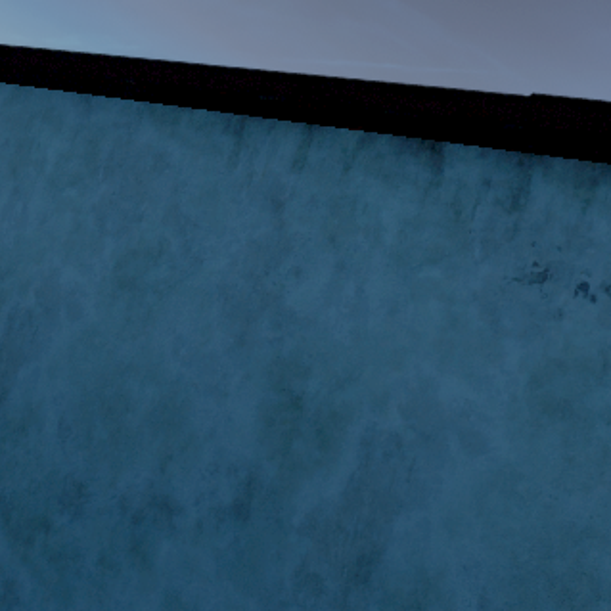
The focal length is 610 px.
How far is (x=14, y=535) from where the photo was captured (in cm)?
390

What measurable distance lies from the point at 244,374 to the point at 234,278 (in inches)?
20.5

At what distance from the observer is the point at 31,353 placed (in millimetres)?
4067

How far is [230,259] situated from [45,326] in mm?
1331

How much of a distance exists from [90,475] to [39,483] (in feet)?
1.20

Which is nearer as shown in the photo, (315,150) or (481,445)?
(481,445)

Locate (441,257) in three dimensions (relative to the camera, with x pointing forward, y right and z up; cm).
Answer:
(294, 67, 24)

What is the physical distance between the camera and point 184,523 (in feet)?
11.1

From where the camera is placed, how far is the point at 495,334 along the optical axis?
277 cm

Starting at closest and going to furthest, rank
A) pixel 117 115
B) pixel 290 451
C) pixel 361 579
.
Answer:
pixel 361 579 → pixel 290 451 → pixel 117 115

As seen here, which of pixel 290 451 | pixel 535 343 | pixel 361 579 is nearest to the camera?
pixel 535 343

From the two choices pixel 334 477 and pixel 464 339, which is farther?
pixel 334 477

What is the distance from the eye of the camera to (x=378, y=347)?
303 centimetres

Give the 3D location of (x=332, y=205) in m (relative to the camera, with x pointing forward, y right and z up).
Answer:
(3.25, 0.15, 0.54)

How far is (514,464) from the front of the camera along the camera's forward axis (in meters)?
2.67

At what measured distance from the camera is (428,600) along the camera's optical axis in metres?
2.78

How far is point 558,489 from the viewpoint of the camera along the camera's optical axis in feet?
8.46

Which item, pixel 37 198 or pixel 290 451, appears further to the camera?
pixel 37 198

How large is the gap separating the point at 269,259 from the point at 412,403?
43.3 inches

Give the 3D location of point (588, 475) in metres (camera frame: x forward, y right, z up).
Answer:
(2.53, 1.18, -0.70)

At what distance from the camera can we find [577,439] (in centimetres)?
256

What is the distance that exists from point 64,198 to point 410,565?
3035mm

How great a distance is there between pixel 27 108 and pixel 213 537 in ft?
10.4
